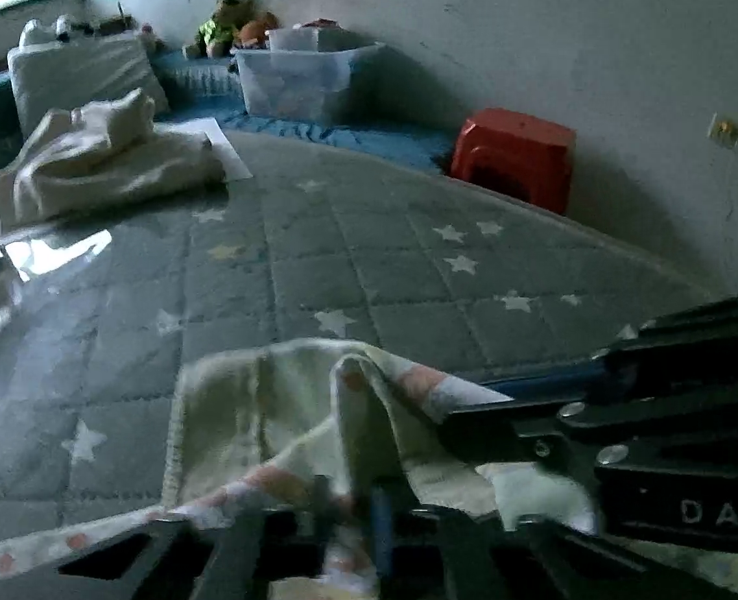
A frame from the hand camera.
Input: Find which of the surface at (725, 150) and the surface at (172, 477) lies farther from the camera.
Output: surface at (725, 150)
Input: Camera distance of the surface at (39, 327) in inches?
Output: 10.0
Input: At what distance from the camera does the surface at (373, 443) appear in inches?
Output: 6.0
Input: What's the camera depth reading for the surface at (490, 375) in inches?
Output: 9.4
Input: depth of the surface at (209, 488)
Use inches.
Output: 6.8
Input: The surface at (209, 488) and the surface at (490, 375): distance in inches?
Output: 5.7
Input: From this vantage point, how far off is the surface at (391, 224) in inches?
Output: 14.0
